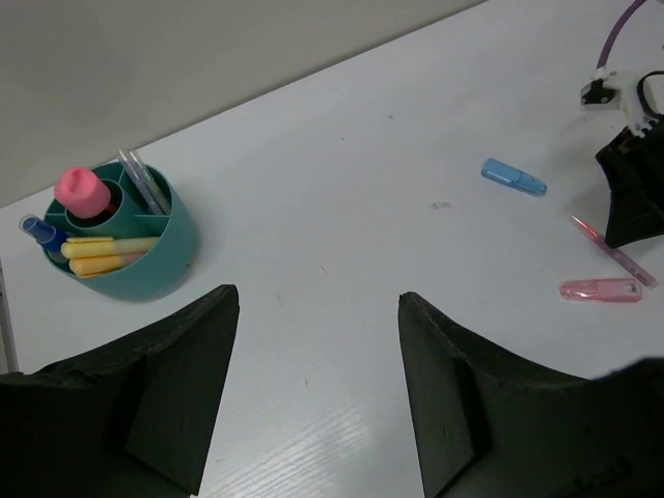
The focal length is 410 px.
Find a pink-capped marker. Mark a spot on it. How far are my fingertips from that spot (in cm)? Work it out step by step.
Where the fingertips would meet: at (315, 298), depth ≈ 14.9 cm
Pink-capped marker: at (83, 192), depth ≈ 38.9 cm
Ahead = object depth - fingertip depth = 38.9 - 14.9 = 24.0 cm
Right of the fingertips ≈ -23.4 cm
Down from the fingertips ≈ -7.5 cm
Total distance = √(ahead² + right² + down²) = √(24.0² + (-23.4)² + (-7.5)²) = 34.3 cm
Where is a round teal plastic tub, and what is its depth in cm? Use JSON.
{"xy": [156, 259], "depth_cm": 43.6}
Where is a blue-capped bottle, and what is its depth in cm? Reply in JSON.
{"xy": [39, 230], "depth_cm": 37.8}
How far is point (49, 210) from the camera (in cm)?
45.9
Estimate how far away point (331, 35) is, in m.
0.619
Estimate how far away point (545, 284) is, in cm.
47.7
